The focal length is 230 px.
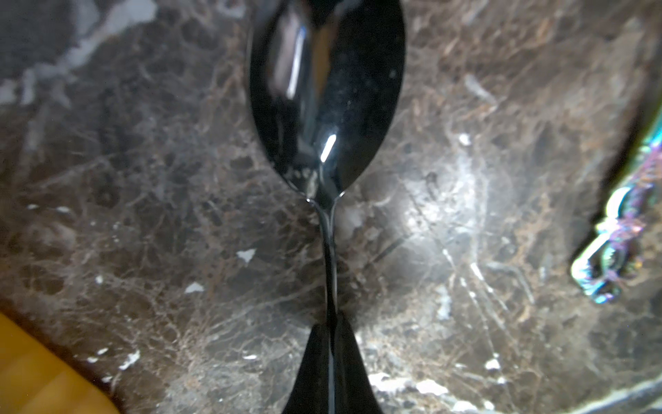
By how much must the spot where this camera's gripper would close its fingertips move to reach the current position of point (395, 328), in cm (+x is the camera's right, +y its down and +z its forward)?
(2.9, -0.1, 0.1)

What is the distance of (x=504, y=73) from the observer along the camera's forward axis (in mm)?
64

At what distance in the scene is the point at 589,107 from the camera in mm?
66

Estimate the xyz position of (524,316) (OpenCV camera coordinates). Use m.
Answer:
(0.077, 0.042, 0.090)

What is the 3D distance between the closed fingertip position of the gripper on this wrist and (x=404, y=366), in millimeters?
40

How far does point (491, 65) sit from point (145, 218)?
122 mm

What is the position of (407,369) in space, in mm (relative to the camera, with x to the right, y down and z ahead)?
(37, 70, 103)

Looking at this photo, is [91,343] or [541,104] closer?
[541,104]

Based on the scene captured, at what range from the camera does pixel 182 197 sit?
83 millimetres

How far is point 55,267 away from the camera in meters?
0.10

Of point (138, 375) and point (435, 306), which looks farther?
point (138, 375)

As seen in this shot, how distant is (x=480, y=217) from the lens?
78 mm

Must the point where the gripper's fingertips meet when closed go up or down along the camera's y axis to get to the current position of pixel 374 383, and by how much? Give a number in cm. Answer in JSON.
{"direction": "down", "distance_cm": 2.9}

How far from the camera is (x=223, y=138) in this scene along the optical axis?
7.5 centimetres

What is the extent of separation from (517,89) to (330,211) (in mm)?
63

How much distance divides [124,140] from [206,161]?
28 mm

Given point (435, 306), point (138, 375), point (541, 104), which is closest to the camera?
point (541, 104)

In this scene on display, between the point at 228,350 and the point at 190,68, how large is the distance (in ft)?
0.35

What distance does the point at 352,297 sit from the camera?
92mm

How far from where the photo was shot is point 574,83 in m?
0.06

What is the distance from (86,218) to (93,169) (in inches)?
0.79

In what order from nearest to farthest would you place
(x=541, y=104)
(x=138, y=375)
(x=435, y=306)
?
(x=541, y=104)
(x=435, y=306)
(x=138, y=375)

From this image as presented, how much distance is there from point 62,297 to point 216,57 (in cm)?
12.0

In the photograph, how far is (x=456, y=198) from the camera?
76 millimetres

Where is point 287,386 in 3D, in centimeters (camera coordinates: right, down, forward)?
(-1.8, 8.4, 11.2)

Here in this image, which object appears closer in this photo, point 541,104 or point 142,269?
point 541,104

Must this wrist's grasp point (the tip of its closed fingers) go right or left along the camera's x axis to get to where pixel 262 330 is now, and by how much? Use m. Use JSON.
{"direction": "left", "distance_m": 0.027}
